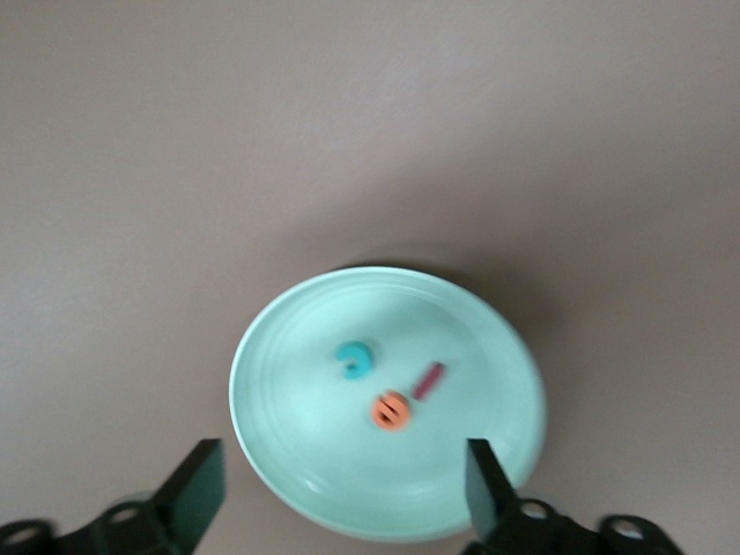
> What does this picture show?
It shows a robot gripper's fingers near a light green plate holding three small colourful pieces.
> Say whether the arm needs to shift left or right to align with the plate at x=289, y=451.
left
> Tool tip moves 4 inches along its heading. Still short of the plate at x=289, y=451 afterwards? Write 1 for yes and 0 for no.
1
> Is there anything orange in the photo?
Yes, there is a small orange piece.
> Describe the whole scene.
A round, pale green plate sits on a plain greyish-brown surface, with three small objects on it: a curved blue one, a rounded orange one and a short dark pink stick-like one. Two dark gripper fingers reach in from the bottom of the photo, one on each side. The plate casts a soft shadow on the surface behind it.
